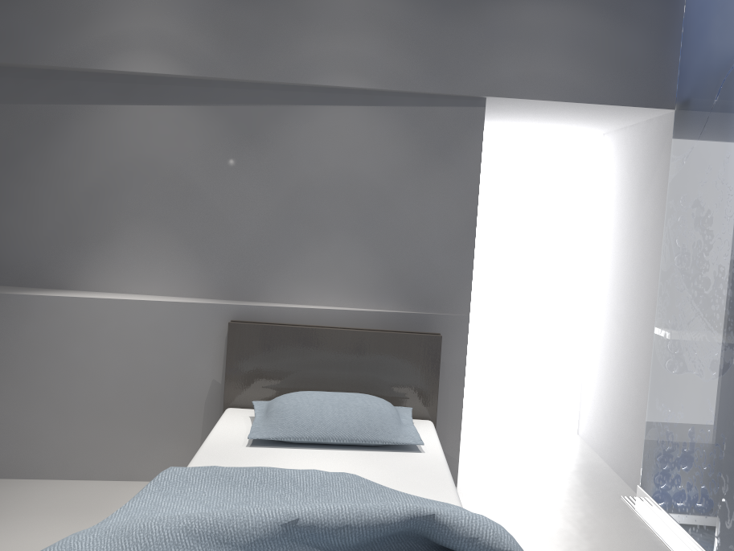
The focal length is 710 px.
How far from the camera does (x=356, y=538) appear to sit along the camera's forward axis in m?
1.92

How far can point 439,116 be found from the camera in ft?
11.7

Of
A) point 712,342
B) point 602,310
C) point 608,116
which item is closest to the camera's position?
point 712,342

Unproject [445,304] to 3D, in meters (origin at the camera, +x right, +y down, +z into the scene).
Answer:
(0.40, 0.15, 3.65)

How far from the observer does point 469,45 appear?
11.5 ft

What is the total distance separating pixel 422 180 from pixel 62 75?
187 centimetres

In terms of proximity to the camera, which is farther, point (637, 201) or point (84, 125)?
point (637, 201)

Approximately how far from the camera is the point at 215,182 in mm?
3579

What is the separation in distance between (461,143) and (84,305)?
2.00m

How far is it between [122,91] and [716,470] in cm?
322

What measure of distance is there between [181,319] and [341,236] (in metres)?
0.89

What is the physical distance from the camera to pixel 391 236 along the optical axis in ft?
11.9

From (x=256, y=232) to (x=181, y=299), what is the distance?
19.8 inches

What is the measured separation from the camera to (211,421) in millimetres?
3538

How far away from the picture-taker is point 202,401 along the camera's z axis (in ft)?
11.6

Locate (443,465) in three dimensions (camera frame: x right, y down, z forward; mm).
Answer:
(298, 741, 2802)

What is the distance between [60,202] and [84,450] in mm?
1235

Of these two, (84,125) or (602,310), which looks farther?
(602,310)

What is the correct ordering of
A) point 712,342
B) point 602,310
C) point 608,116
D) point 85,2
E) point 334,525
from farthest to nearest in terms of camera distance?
point 602,310
point 608,116
point 85,2
point 712,342
point 334,525

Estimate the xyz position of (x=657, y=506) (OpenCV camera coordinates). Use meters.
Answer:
(1.41, 1.12, 3.49)

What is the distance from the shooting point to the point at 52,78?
353 centimetres

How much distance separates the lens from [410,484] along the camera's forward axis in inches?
101
